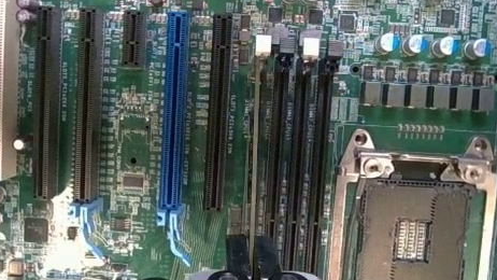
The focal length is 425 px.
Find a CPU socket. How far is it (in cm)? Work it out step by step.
Pixel: (413, 228)
Endpoints: (331, 214), (494, 229)
Apparent size = √((494 − 331)² + (229 − 214)²) = 164 px
Actual size ≈ 7.8 cm
Distance from the camera = focal length × actual size / apparent size = 425 × 7.8 / 164 = 20.2 cm
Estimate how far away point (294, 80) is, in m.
0.195
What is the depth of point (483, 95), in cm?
18.9
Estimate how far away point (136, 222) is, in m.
0.205
